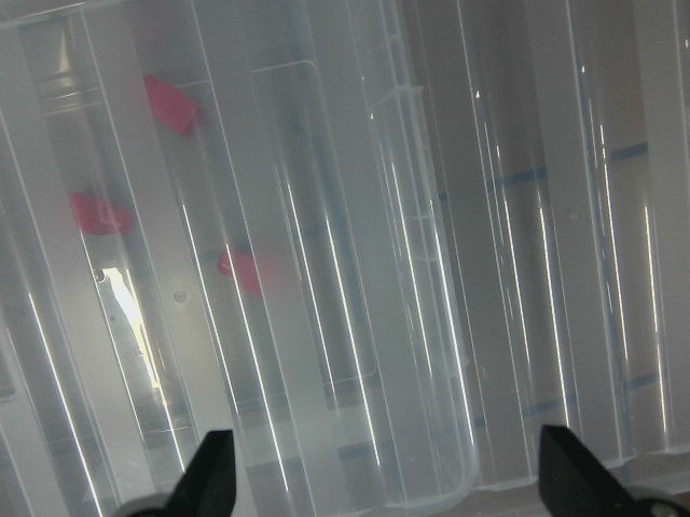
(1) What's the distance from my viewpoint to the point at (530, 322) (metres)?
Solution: around 0.508m
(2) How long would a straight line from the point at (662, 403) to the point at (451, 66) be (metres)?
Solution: around 0.418m
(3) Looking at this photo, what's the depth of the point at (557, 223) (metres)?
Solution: around 0.493m
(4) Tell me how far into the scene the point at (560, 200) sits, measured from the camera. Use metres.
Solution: around 0.490m
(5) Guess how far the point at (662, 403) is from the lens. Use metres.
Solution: around 0.532m
